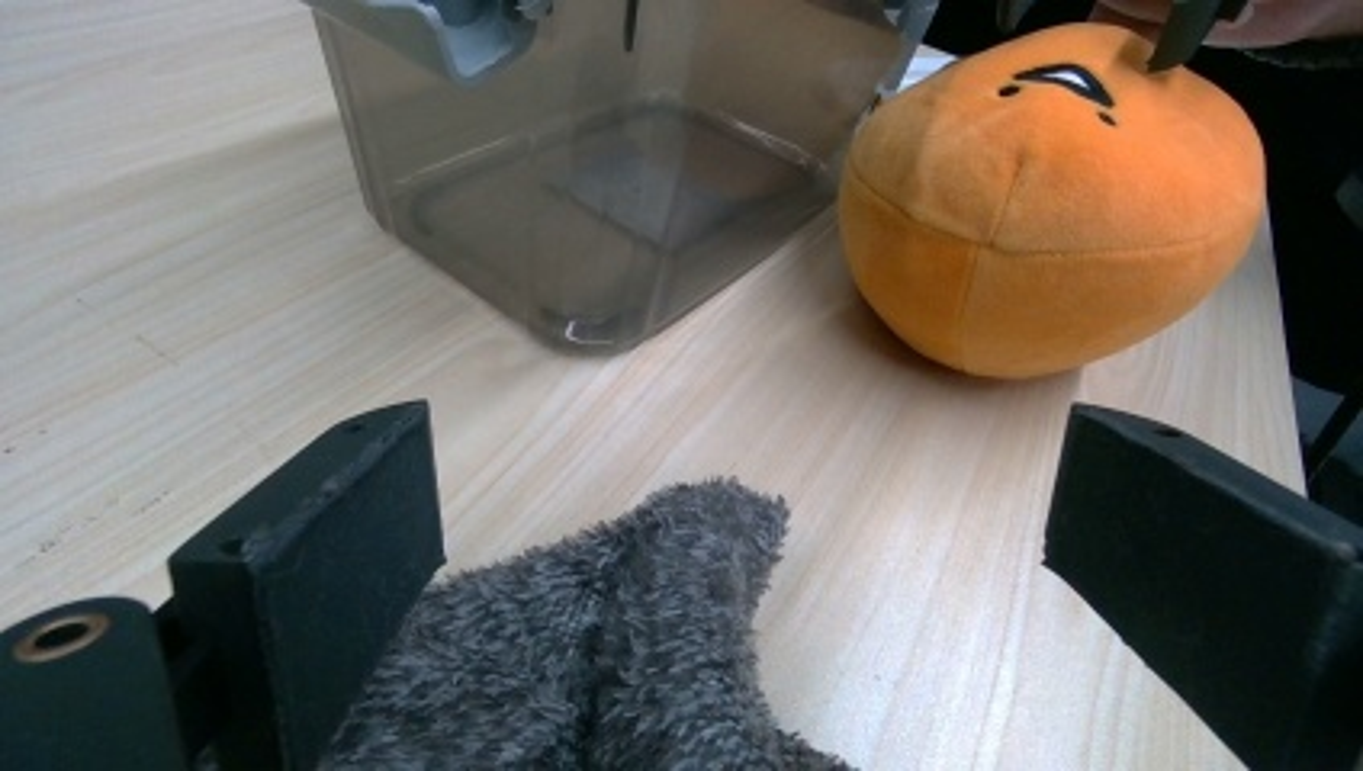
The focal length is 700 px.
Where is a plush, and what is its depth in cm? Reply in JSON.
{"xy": [1056, 200], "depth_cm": 18.4}
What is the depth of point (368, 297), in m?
0.233
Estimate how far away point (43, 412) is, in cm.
18.2
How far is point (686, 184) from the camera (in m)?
0.199
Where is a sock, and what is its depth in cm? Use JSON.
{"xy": [628, 640], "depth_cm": 12.9}
